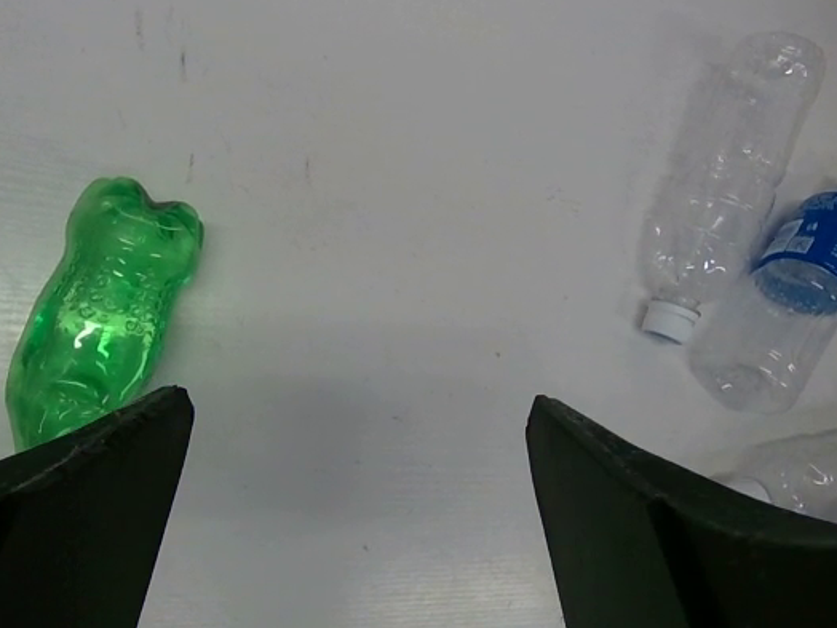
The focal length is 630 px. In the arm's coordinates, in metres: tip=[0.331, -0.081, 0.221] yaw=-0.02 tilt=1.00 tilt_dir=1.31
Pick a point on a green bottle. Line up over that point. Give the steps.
Green bottle: at (91, 339)
Going straight down, the gripper lands at: (240, 388)
Error right in the picture ≈ -0.070 m
Error up in the picture ≈ 0.022 m
Picture right, in the arm's axes = (cos(yaw), sin(yaw)) = (cos(-0.02), sin(-0.02)) = (1.000, -0.020)
Picture up, in the arm's axes = (-sin(yaw), cos(yaw)) = (0.020, 1.000)
Move = error right × picture right + error up × picture up = -0.070 × (1.000, -0.020) + 0.022 × (0.020, 1.000) = (-0.070, 0.023) m
New position = tip + move = (0.331, -0.081) + (-0.070, 0.023) = (0.261, -0.058) m
Distance to move = √((-0.070)² + 0.023²) = 0.074 m
Lined up before the move (within 0.02 m)? 0.074 ≥ 0.02, so no
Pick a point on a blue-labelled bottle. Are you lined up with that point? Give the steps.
Blue-labelled bottle: at (756, 355)
Going straight down, the gripper lands at: (240, 388)
Error right in the picture ≈ 0.373 m
Error up in the picture ≈ 0.023 m
Picture right, in the arm's axes = (cos(yaw), sin(yaw)) = (cos(-0.02), sin(-0.02)) = (1.000, -0.020)
Picture up, in the arm's axes = (-sin(yaw), cos(yaw)) = (0.020, 1.000)
Move = error right × picture right + error up × picture up = 0.373 × (1.000, -0.020) + 0.023 × (0.020, 1.000) = (0.373, 0.016) m
New position = tip + move = (0.331, -0.081) + (0.373, 0.016) = (0.704, -0.065) m
Distance to move = √(0.373² + 0.016²) = 0.373 m
Lined up (within 0.02 m)? 0.373 ≥ 0.02, so no
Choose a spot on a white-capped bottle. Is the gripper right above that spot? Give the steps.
White-capped bottle: at (706, 224)
Going straight down, the gripper lands at: (240, 388)
Error right in the picture ≈ 0.320 m
Error up in the picture ≈ 0.115 m
Picture right, in the arm's axes = (cos(yaw), sin(yaw)) = (cos(-0.02), sin(-0.02)) = (1.000, -0.020)
Picture up, in the arm's axes = (-sin(yaw), cos(yaw)) = (0.020, 1.000)
Move = error right × picture right + error up × picture up = 0.320 × (1.000, -0.020) + 0.115 × (0.020, 1.000) = (0.322, 0.109) m
New position = tip + move = (0.331, -0.081) + (0.322, 0.109) = (0.653, 0.028) m
Distance to move = √(0.322² + 0.109²) = 0.340 m
Lined up (within 0.02 m)? 0.340 ≥ 0.02, so no
